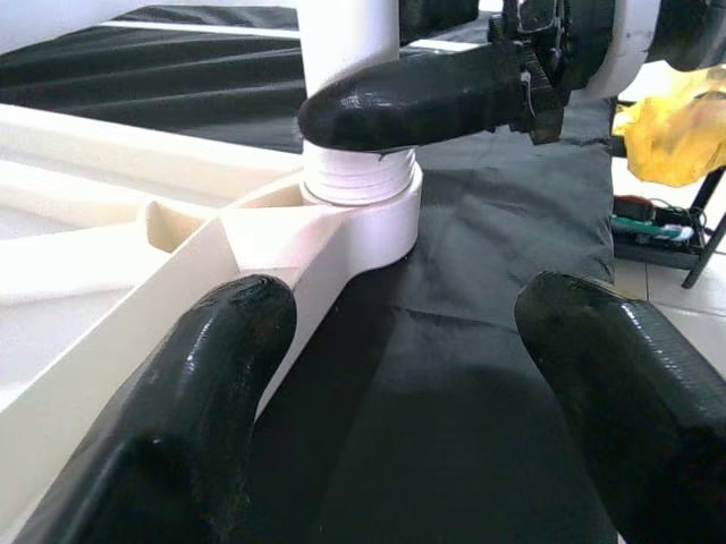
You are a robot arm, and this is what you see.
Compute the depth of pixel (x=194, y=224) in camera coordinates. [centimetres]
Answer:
approximately 19.8 centimetres
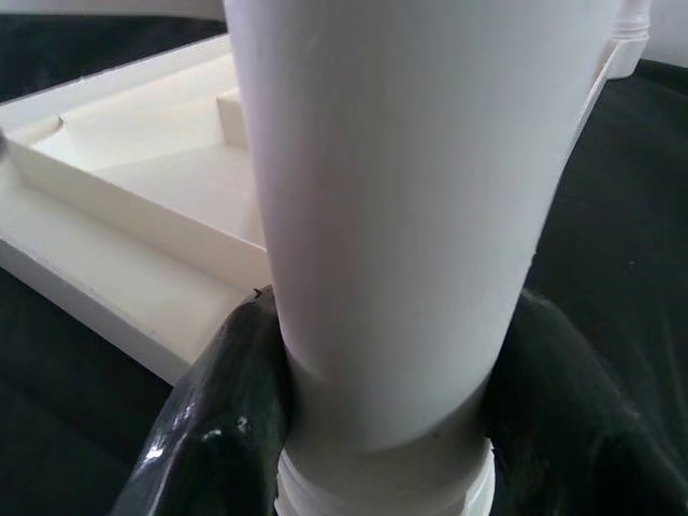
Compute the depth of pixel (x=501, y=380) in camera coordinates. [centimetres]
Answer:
approximately 6.4 centimetres
